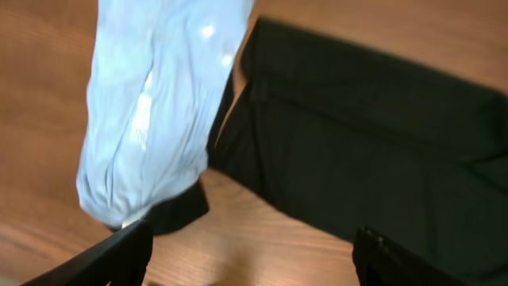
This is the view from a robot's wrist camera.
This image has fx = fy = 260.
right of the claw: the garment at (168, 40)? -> No
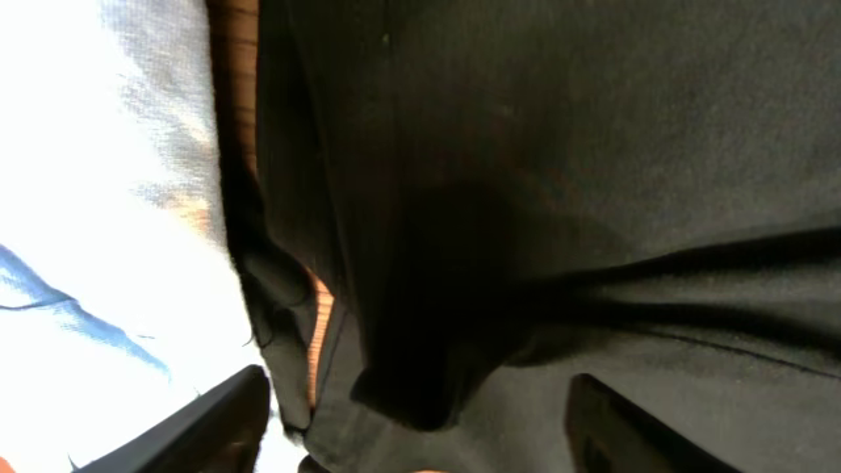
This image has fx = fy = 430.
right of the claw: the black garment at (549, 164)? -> Yes
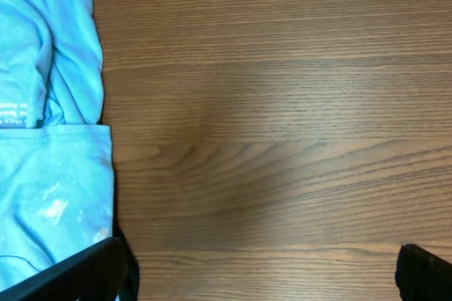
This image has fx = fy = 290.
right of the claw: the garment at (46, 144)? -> No
